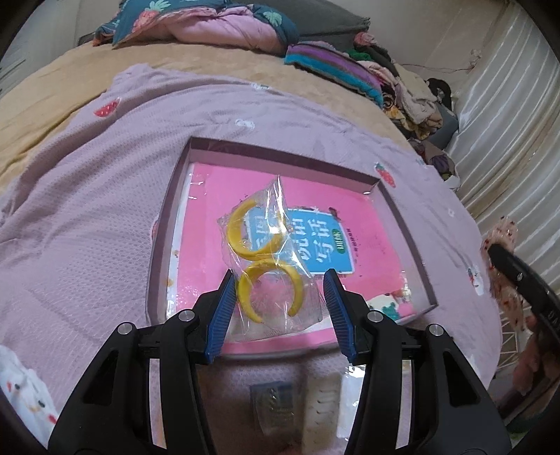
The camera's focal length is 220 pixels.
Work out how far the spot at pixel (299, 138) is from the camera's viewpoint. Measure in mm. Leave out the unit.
366
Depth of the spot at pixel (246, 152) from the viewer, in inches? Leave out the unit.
10.3
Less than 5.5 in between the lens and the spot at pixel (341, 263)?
No.
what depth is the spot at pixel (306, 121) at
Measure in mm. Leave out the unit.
427
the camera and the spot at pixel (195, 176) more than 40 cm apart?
No.
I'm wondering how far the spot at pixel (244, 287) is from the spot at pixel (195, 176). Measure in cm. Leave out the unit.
17.8
